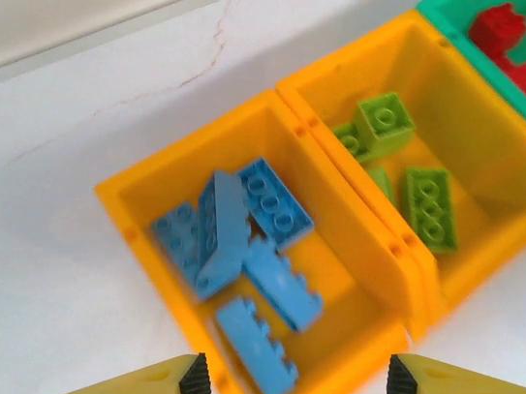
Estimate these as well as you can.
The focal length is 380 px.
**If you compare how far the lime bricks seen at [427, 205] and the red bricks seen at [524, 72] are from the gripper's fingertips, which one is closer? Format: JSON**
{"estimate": "lime bricks"}

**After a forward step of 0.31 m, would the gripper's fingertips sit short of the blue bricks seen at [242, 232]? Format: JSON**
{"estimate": false}

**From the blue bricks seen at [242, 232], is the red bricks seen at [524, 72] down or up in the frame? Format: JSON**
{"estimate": "up"}

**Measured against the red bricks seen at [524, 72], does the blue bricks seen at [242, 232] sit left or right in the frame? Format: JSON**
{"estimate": "left"}

